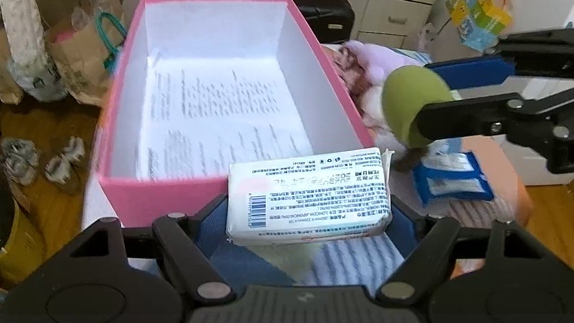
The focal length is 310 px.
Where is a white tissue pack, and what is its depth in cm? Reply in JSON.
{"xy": [326, 196], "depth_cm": 13.5}
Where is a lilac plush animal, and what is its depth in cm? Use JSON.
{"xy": [378, 61], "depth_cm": 39.0}
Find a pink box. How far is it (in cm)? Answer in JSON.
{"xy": [219, 80], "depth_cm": 41.5}
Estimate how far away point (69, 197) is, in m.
0.85
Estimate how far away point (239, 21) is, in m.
0.41
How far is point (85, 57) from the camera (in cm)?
82.5
